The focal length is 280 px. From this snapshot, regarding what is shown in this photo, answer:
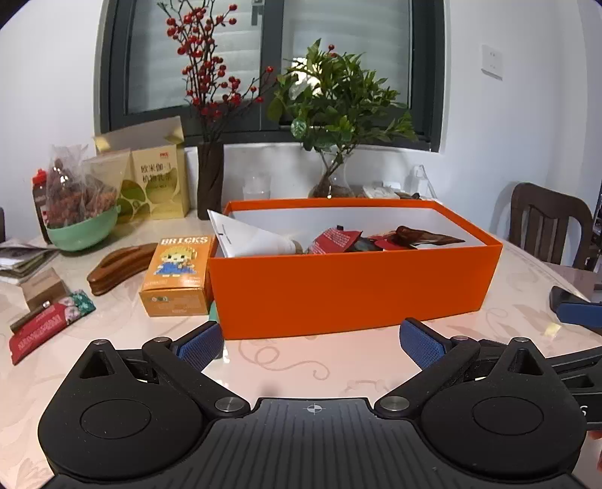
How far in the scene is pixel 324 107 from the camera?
1.382 ft

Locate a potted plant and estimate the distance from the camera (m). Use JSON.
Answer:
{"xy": [335, 113], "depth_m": 0.402}

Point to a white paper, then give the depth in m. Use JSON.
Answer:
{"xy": [252, 237], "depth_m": 0.312}

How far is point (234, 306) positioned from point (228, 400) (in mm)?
195

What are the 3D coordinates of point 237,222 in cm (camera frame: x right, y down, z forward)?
(-8.2, -3.6, 30.7)

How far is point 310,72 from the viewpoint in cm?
40.6

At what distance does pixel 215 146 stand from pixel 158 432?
0.537m

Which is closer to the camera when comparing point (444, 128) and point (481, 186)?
point (444, 128)

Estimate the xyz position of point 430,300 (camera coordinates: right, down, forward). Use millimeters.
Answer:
(131, 50, 288)

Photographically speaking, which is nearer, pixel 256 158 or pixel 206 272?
pixel 206 272

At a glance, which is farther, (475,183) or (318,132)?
(475,183)

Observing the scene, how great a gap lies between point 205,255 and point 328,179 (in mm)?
317

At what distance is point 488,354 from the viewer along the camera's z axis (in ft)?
0.259

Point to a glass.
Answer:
[257, 186]

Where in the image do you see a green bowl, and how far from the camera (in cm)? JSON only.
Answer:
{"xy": [83, 230], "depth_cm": 38.8}

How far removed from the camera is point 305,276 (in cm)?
24.5

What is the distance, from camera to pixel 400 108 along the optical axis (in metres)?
0.529

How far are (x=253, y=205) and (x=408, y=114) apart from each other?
378 mm

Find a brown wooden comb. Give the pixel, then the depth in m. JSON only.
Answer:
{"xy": [120, 267], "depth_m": 0.342}

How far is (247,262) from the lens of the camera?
231 mm

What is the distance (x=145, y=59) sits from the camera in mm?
551

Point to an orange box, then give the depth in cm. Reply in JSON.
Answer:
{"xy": [350, 286], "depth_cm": 25.8}

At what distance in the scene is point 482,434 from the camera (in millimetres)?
41
